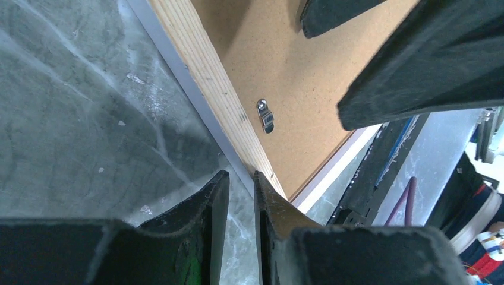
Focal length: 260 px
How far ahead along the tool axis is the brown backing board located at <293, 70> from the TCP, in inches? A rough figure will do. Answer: 2 in.
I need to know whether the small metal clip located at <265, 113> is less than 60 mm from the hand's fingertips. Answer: Yep.
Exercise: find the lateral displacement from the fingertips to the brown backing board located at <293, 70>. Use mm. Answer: 31 mm to the right.
